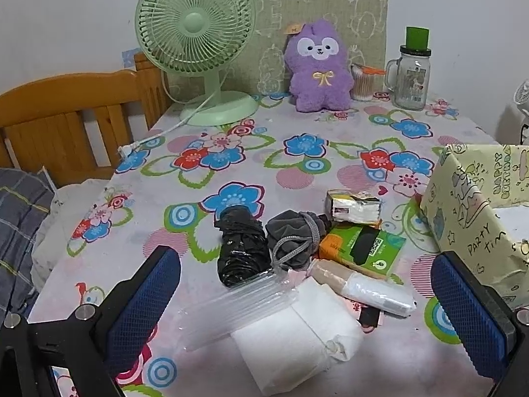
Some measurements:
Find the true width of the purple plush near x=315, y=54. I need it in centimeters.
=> 12.2 cm
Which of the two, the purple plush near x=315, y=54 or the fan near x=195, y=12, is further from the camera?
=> the purple plush
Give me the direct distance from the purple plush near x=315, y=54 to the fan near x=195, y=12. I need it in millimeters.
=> 272 mm
